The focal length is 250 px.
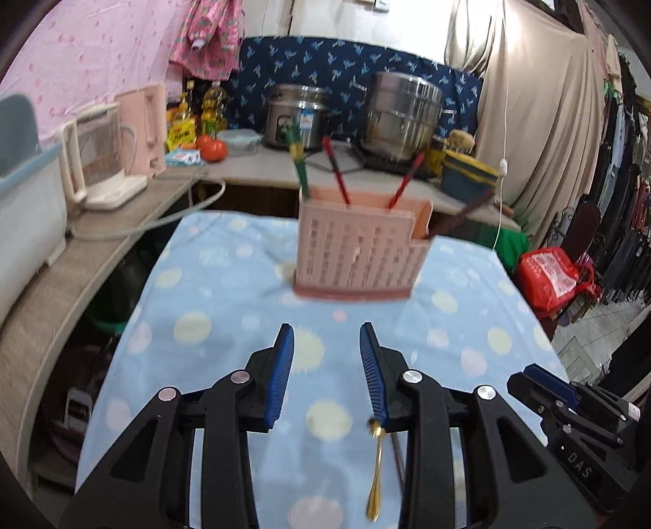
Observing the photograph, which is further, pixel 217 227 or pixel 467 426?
pixel 217 227

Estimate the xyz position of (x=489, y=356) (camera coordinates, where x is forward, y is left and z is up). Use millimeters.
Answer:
(298, -245, -138)

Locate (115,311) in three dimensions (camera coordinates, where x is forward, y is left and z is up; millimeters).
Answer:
(441, 511, -114)

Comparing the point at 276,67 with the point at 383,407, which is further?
the point at 276,67

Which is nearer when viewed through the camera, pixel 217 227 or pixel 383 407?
pixel 383 407

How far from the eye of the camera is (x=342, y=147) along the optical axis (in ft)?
3.47

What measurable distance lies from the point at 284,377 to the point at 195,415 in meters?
0.04

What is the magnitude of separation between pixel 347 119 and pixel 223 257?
98.6 cm

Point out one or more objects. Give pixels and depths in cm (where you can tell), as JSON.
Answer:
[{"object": "counter", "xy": [252, 167], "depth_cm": 69.4}, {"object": "blue dotted cloth", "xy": [228, 309], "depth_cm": 31.7}, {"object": "steel steamer pot", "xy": [402, 116], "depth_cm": 69.2}, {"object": "red bag", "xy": [553, 277]}, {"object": "rice cooker", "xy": [301, 116], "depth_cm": 77.3}, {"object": "pink slotted utensil basket", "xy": [358, 248], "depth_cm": 31.3}]

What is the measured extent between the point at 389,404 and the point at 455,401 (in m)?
0.03

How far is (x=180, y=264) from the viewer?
0.37 meters

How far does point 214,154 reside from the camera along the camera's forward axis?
0.67 meters

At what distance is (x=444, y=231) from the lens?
30.6 cm

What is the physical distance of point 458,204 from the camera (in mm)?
727

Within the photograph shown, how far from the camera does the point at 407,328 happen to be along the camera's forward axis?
13.00 inches

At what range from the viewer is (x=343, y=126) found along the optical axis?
1087mm

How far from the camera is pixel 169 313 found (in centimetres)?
29.0

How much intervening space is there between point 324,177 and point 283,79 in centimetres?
65.6
